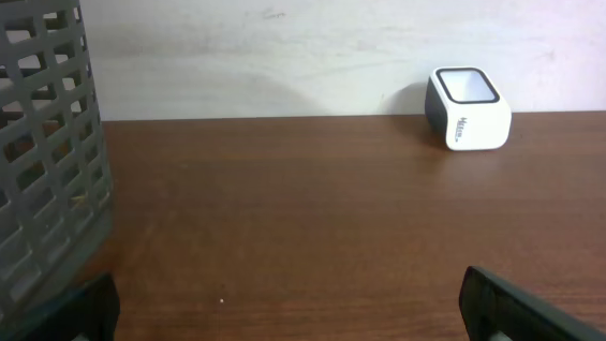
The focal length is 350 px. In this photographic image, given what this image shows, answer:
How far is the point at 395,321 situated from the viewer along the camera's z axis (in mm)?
274

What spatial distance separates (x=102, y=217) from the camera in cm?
34.5

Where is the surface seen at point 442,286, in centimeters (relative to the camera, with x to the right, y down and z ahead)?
(11.9, 10.0, 30.3)

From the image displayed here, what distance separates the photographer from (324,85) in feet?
1.966

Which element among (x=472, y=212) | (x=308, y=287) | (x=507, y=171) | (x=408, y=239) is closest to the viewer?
(x=308, y=287)

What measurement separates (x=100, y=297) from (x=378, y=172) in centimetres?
40.7

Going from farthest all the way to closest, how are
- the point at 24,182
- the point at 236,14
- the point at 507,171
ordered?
the point at 236,14, the point at 507,171, the point at 24,182

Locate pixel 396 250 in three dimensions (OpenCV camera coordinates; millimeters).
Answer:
(89, 77, 339)

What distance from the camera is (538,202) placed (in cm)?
40.2

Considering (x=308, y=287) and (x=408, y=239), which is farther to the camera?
(x=408, y=239)

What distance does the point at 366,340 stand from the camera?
0.854ft

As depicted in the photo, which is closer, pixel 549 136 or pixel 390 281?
pixel 390 281

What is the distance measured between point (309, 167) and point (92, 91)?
26.9cm

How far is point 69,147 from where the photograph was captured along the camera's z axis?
0.914 ft

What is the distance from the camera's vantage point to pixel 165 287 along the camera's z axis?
0.301m

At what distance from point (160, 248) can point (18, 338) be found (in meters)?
0.301

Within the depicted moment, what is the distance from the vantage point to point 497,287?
8.1cm

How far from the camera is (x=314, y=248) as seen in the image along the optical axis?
0.342 m

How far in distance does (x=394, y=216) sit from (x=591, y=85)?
1.594 feet

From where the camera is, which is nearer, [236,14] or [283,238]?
[283,238]

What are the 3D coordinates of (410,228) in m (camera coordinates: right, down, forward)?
(0.111, 0.061, 0.367)

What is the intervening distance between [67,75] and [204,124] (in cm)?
33.8

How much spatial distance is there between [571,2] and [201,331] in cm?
67.2
